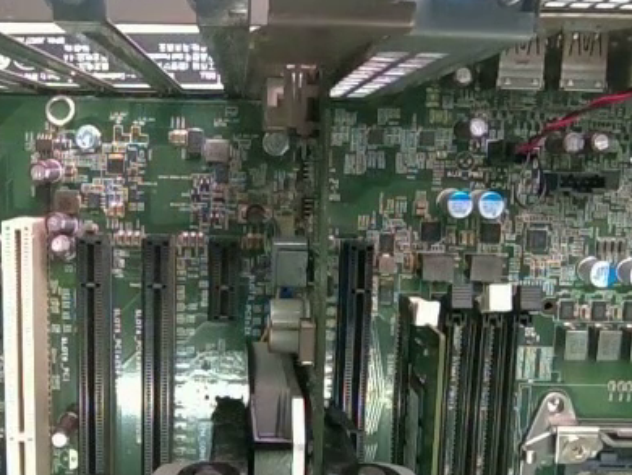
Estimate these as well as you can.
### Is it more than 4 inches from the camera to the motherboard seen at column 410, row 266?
yes

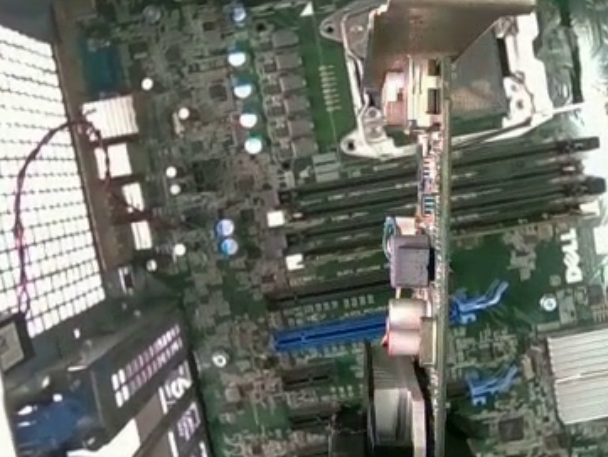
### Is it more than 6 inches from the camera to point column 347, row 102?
yes

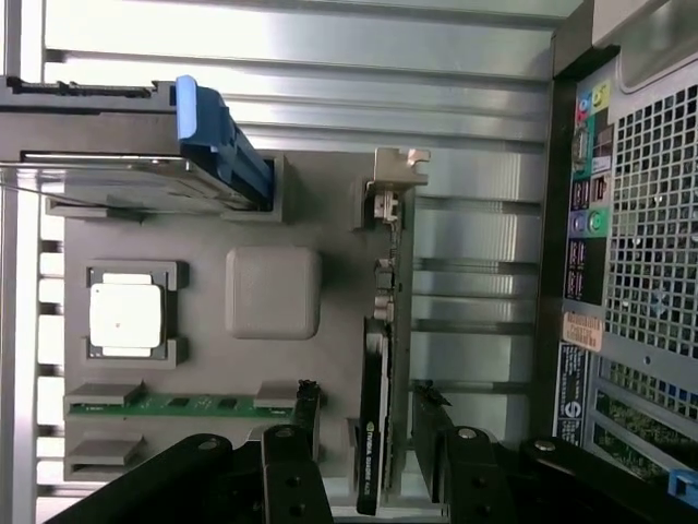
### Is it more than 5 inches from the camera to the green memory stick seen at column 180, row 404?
yes

